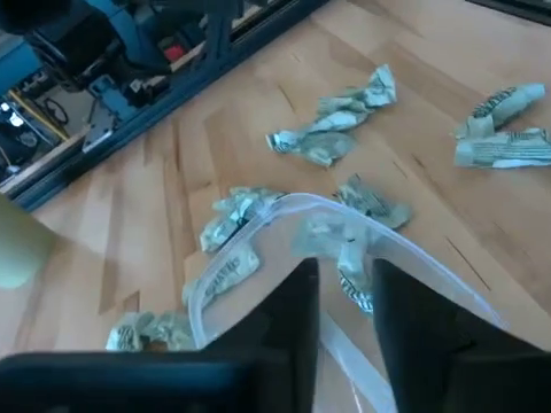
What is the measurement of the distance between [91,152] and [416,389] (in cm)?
53.2

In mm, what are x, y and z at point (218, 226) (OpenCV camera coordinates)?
(-41, 15, 282)

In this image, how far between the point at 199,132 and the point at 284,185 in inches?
6.93

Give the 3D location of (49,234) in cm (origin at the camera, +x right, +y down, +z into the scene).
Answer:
(-25.1, 3.2, 44.0)

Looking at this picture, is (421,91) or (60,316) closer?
(421,91)

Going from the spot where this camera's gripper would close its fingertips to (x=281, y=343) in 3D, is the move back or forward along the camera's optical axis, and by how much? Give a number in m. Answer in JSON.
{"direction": "back", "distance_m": 0.048}

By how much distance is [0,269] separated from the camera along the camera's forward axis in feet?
1.316

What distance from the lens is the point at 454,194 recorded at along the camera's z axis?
200mm

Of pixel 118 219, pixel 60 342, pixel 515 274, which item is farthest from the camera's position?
pixel 118 219

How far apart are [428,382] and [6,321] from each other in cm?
43.9

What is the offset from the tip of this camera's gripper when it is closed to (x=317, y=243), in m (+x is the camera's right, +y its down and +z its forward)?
(0.005, 0.003, 0.119)

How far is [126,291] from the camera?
1.017ft

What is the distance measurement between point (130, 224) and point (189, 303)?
155 millimetres

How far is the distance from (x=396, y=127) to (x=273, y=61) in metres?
0.227

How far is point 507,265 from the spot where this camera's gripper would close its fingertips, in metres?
0.102

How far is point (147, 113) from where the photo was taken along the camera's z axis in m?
0.501

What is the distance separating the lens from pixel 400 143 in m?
0.247

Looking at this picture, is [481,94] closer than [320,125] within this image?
Yes

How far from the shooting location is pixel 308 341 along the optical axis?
69 millimetres

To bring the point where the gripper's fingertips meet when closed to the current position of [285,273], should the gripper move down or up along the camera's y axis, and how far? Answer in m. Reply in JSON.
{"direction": "down", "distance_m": 0.022}

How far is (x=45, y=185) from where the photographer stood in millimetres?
532

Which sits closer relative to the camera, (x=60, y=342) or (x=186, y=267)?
(x=186, y=267)

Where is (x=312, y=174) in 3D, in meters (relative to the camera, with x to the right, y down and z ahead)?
(0.028, -0.023, 0.276)

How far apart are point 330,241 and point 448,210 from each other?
0.228ft

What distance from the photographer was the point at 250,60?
0.474m

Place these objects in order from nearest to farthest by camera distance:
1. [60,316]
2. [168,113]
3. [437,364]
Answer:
[437,364] < [60,316] < [168,113]

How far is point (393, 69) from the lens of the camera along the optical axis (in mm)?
304
